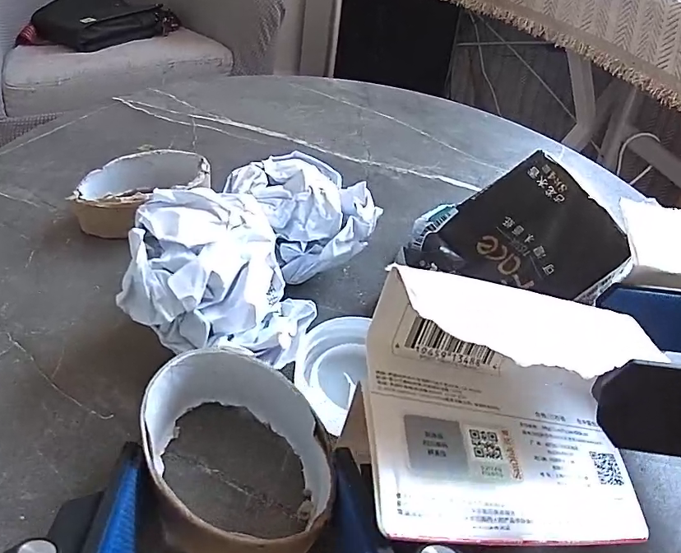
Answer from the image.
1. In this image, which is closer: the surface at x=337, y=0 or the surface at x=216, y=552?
The surface at x=216, y=552 is closer.
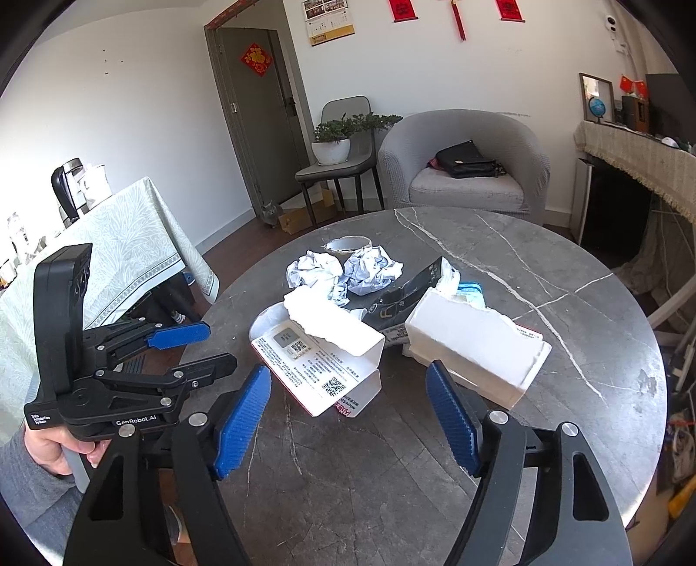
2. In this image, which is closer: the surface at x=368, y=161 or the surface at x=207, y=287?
The surface at x=207, y=287 is closer.
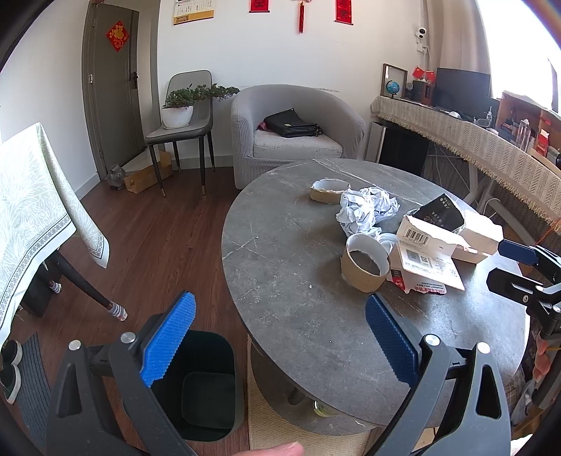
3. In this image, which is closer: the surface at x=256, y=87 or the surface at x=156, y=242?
The surface at x=156, y=242 is closer.
